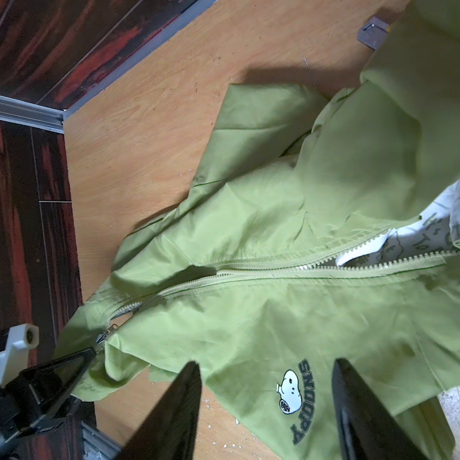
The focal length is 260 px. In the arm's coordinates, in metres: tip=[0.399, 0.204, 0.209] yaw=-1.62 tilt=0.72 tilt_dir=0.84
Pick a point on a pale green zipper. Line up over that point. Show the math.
Pale green zipper: pixel (286, 270)
Spot straight below the gripper: (354, 288)
Offset right in the picture ≈ -0.056 m
Offset up in the picture ≈ 0.009 m
Picture right, in the arm's axes = (cos(yaw), sin(yaw)) = (cos(-1.62), sin(-1.62)) = (-0.049, -0.999)
Picture up, in the arm's axes = (-sin(yaw), cos(yaw)) = (0.999, -0.049)
Move = offset right × picture right + offset up × picture up = -0.056 × (-0.049, -0.999) + 0.009 × (0.999, -0.049) = (0.012, 0.056) m
New position = tip + move = (0.399, 0.204) + (0.012, 0.056) = (0.411, 0.260) m
Length of the move = √(0.012² + 0.056²) = 0.057 m
Lined up already (within 0.02 m)? 0.057 ≥ 0.02, so no
